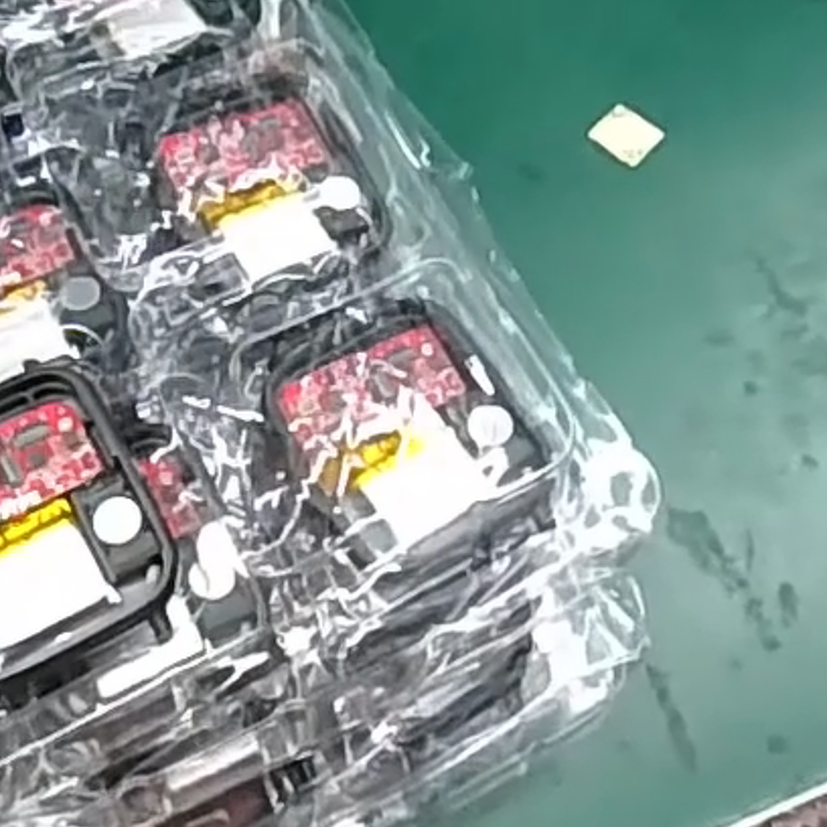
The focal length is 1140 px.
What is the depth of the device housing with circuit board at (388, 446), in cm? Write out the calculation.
Edge pixels: (321, 327), (464, 548)
Physical size ≈ 4.4 cm
Size in the image = √((464 − 321)² + (548 − 327)²) = 263 px
Depth = focal length × physical size ÷ size in the image = 1140 × 4.4 ÷ 263 = 19.1 cm
